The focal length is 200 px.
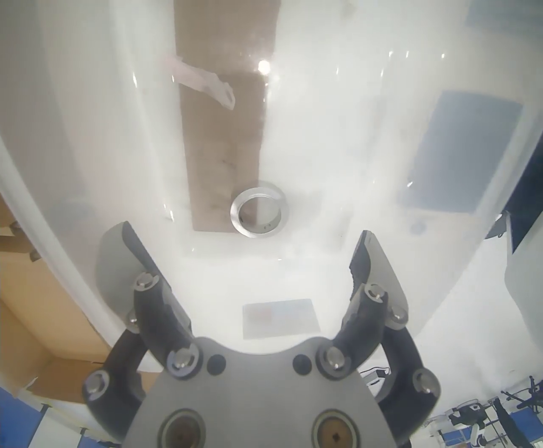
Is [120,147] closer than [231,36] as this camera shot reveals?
No

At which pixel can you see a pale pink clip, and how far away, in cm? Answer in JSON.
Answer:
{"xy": [203, 83], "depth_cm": 13.3}

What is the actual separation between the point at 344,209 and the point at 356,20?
0.135m

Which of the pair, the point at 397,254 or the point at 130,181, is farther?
the point at 397,254

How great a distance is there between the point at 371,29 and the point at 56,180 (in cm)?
24.1

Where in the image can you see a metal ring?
(260, 213)

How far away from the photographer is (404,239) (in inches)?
8.04

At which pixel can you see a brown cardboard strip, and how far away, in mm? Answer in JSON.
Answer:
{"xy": [221, 149], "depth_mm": 157}

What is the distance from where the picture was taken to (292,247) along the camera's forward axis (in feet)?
0.685

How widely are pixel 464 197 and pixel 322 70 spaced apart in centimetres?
17.6

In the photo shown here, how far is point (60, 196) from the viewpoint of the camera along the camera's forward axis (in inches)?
5.73

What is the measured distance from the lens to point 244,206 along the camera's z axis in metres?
0.182

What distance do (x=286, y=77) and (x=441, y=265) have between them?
0.261 m

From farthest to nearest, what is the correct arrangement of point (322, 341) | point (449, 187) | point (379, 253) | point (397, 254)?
point (397, 254)
point (449, 187)
point (379, 253)
point (322, 341)

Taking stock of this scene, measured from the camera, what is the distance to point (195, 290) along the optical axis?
24.1 centimetres

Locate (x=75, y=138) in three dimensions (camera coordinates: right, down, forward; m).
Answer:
(-0.144, -0.066, 0.147)

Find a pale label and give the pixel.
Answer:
(279, 318)

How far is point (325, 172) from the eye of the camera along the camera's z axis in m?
0.168

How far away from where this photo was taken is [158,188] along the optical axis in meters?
0.172

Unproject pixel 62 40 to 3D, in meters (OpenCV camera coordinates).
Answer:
(-0.131, -0.120, 0.114)

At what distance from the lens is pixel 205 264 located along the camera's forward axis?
220 mm
